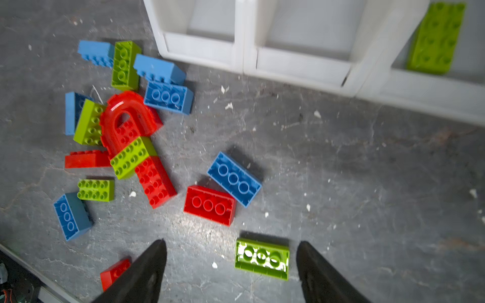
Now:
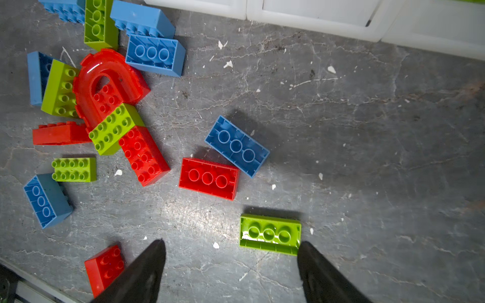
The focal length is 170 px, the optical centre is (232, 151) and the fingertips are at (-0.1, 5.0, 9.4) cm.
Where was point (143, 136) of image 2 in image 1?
[155, 165]
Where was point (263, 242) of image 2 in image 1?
[256, 265]
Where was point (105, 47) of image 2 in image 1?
[128, 89]
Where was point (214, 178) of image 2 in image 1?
[214, 206]
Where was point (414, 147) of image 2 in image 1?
[391, 186]
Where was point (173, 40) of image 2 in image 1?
[183, 87]
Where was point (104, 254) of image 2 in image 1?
[117, 267]
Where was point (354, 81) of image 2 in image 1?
[337, 126]
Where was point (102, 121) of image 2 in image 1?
[122, 150]
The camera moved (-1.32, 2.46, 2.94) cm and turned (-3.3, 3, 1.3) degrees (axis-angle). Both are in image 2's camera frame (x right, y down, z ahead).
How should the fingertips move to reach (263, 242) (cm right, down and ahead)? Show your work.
Match in image 1: (256, 265)
Lens distortion: small
Corrected for the turn = (256, 265) rotated by (3.3, -3, -1.3) degrees = (249, 250)
Shift in x = 249 − 263 = -14 px
Pixels from centre = 249 − 232 = 17 px
Depth = (focal length × move right − pixels from centre × move ahead) / shift = (170 × (-1.32) − 17 × 2.94) / (-14) = (-224.4 − 49.98) / (-14) = -274.38 / (-14) = 19.6 cm
Right of the camera ≈ 3.6 cm
Down from the camera ≈ 9.9 cm
Offset = (right, down, depth) − fingertips = (3.6, 9.9, 19.6) − (-0.1, 5.0, 9.4) = (3.7, 4.9, 10.2) cm
Between the fingers? no
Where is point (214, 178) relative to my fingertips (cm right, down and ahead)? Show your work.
Match in image 1: (214, 206)
Lens distortion: small, but non-square pixels can throw off triangulation
Depth by eye ≈ 18.3 cm
Right of the camera = (x − centre x) × depth / focal length = (214 − 232) × 18.3 / 170 = -1.9 cm
Down from the camera = (y − centre y) × depth / focal length = (178 − 151) × 18.3 / 170 = 2.9 cm
Offset = (right, down, depth) − fingertips = (-1.9, 2.9, 18.3) − (-0.1, 5.0, 9.4) = (-1.8, -2.1, 8.9) cm
Between the fingers? no
